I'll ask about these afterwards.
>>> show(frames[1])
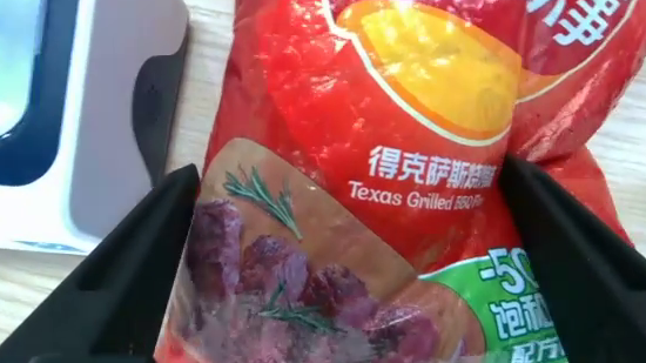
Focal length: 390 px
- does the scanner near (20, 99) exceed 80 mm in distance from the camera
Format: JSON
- {"estimate": true}
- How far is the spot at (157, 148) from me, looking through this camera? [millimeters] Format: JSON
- {"estimate_mm": 149}
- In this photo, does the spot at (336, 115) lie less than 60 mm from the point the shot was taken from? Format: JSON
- {"estimate": false}
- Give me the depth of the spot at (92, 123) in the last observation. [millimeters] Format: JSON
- {"estimate_mm": 109}
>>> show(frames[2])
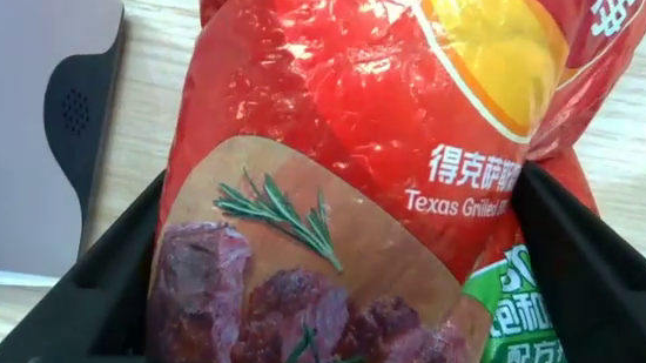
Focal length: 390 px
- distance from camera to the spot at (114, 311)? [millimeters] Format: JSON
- {"estimate_mm": 73}
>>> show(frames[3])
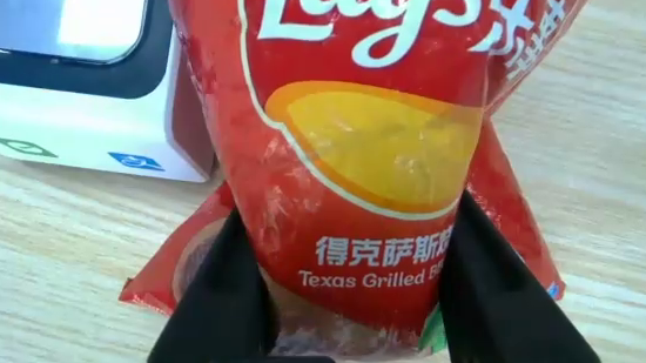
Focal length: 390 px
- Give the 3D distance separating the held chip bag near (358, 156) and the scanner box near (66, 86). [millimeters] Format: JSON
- {"estimate_mm": 111}
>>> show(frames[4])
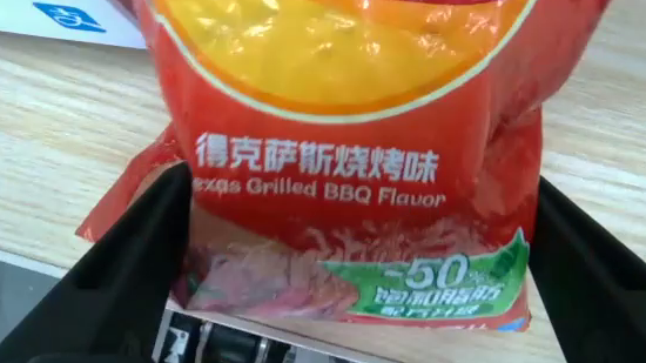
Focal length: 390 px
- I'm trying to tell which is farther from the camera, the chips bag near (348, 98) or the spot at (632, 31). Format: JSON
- {"estimate": "spot at (632, 31)"}
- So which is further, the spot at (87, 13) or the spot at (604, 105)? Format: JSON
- {"estimate": "spot at (604, 105)"}
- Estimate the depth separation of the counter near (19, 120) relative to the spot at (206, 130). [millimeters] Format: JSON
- {"estimate_mm": 94}
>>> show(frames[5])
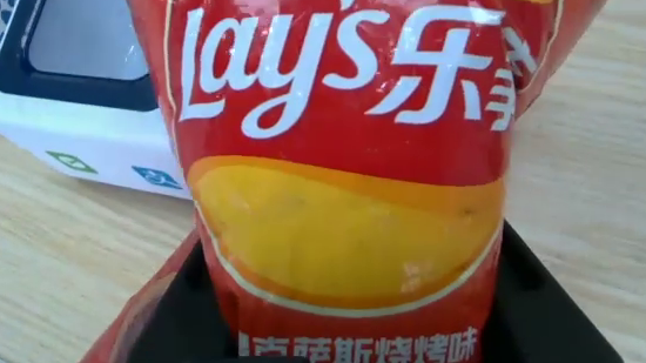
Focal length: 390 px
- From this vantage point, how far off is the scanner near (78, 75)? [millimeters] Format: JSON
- {"estimate_mm": 147}
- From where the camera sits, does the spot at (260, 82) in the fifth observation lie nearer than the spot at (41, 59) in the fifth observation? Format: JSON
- {"estimate": true}
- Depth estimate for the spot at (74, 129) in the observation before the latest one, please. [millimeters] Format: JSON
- {"estimate_mm": 170}
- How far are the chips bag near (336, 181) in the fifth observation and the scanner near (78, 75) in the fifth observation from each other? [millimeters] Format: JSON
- {"estimate_mm": 135}
